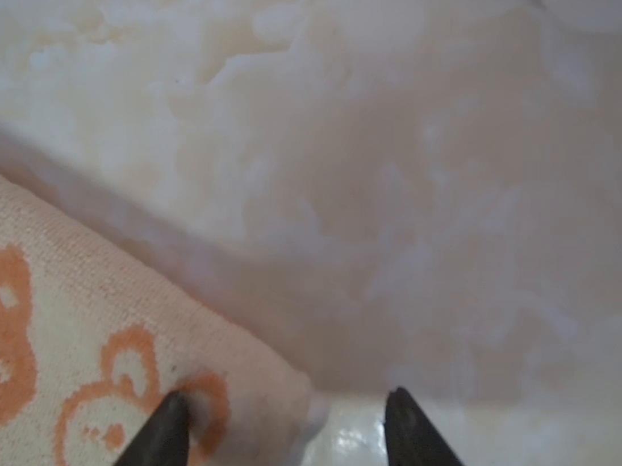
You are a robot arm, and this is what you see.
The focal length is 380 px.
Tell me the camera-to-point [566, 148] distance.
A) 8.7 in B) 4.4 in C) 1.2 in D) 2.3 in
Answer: B
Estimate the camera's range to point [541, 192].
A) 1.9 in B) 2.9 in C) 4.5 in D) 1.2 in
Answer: C
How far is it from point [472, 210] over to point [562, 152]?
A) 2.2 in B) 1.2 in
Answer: B
